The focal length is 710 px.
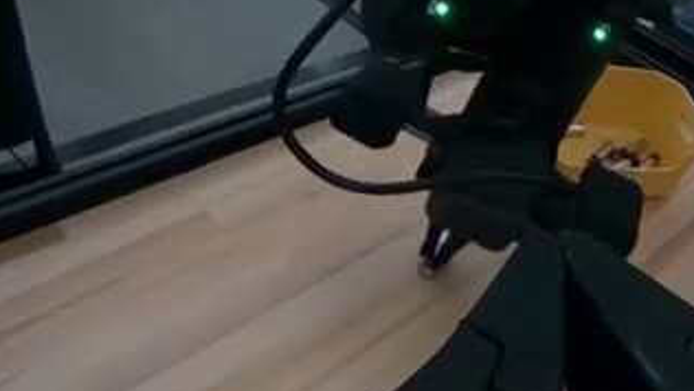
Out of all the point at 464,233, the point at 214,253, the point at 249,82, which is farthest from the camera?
the point at 249,82

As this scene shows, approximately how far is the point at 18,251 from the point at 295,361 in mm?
178

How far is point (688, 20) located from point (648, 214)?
1.048 ft

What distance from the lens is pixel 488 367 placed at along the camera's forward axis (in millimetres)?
64

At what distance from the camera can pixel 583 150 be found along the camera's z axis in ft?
1.82

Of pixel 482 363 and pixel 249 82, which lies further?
pixel 249 82

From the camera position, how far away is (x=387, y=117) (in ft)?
1.28

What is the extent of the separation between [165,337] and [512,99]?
22.9cm

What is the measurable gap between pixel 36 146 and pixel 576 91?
1.34 meters

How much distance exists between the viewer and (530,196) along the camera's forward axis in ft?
1.17

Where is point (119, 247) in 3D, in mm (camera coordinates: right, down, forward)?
(-133, 30, 467)

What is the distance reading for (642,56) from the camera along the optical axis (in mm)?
664

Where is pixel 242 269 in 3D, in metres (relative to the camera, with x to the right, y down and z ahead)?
(-0.060, 0.044, 0.458)

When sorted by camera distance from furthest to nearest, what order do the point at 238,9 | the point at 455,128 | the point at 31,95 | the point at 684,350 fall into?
1. the point at 238,9
2. the point at 31,95
3. the point at 455,128
4. the point at 684,350

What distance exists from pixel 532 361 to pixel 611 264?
0.03 meters

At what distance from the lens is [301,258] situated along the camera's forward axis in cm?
46.7

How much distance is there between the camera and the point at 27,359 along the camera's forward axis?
40.9 centimetres

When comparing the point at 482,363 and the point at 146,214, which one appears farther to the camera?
the point at 146,214

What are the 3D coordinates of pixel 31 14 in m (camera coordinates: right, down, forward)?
(-0.867, -0.515, 2.169)

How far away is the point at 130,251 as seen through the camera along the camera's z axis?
46.5cm

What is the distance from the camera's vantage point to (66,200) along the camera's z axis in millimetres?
478

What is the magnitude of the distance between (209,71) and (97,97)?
0.29 metres

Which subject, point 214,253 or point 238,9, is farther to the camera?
point 238,9
